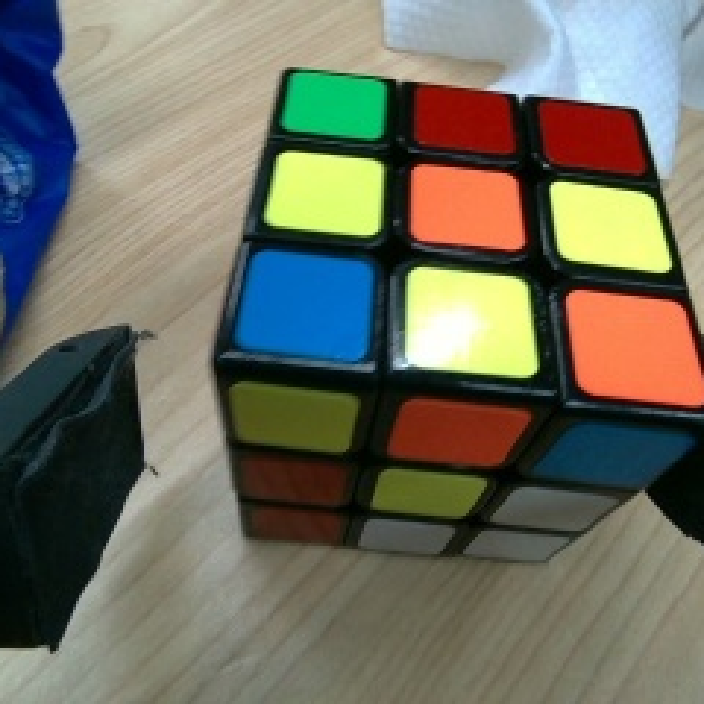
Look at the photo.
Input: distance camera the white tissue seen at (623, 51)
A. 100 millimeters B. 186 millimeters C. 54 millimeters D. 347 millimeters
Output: B
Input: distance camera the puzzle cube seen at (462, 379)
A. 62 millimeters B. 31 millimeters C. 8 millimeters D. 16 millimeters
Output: A
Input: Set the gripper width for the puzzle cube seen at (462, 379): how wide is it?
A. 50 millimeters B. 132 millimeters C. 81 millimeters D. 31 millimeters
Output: A
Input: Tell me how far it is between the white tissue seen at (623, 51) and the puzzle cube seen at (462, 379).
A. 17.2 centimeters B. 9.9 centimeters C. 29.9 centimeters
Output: A
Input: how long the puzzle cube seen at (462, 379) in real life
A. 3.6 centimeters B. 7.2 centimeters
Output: B
